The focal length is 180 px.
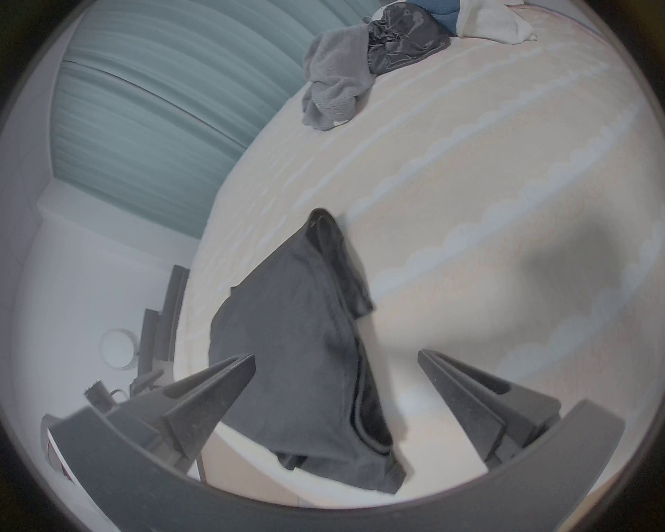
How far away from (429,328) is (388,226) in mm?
78

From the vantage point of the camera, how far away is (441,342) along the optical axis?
8.7 centimetres

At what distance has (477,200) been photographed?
92mm

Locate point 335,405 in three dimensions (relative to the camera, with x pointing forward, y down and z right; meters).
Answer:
(0.107, 0.097, 0.002)

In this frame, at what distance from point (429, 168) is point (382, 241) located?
72mm

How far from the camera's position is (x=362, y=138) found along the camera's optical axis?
0.616 ft

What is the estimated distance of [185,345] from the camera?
0.551 metres

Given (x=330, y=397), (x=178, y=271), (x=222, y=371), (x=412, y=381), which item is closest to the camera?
(x=222, y=371)

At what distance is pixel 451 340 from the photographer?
8.4 cm

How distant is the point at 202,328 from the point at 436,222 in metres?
0.556

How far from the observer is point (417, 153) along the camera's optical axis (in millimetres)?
131

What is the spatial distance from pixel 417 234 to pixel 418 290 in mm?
39

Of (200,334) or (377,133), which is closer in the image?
(377,133)

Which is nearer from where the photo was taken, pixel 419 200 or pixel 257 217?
pixel 419 200

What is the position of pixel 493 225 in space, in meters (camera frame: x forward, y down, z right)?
(0.082, -0.024, 0.096)

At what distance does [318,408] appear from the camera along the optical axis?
0.114 m

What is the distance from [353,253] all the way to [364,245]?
0.039 ft

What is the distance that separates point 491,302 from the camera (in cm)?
7.5

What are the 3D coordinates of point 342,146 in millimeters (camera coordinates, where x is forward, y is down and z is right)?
(211, -160, 13)

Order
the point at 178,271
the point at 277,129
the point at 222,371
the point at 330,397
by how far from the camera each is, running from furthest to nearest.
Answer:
the point at 178,271 → the point at 277,129 → the point at 330,397 → the point at 222,371

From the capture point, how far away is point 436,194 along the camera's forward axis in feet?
0.368

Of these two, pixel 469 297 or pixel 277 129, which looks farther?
pixel 277 129

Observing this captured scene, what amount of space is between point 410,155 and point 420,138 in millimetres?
23
